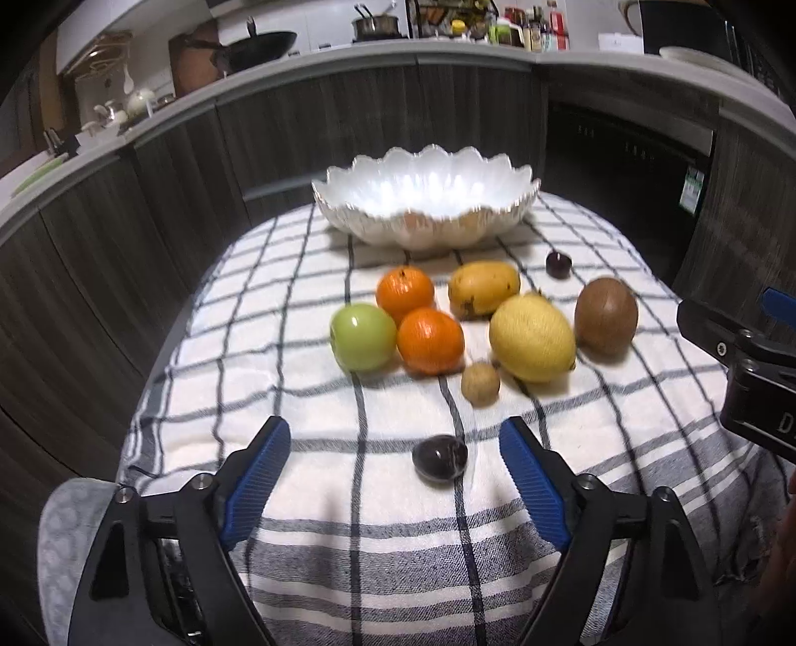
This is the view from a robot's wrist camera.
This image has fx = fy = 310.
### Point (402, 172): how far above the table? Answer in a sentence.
Its height is 0.041 m.

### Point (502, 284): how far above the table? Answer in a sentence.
Its height is 0.026 m.

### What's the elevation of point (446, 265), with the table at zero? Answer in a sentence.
Its height is 0.000 m.

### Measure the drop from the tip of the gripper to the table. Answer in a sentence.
I'd estimate 0.054 m.

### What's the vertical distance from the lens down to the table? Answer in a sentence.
It's 0.171 m up.

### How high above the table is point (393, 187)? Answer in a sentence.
It's 0.023 m up.

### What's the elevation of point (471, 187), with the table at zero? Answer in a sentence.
It's 0.023 m up.

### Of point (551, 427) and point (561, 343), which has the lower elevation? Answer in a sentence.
It's point (551, 427).

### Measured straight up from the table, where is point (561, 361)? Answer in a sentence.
Its height is 0.032 m.

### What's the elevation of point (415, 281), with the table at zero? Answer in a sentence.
Its height is 0.031 m.

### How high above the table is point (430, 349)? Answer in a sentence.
Its height is 0.028 m.

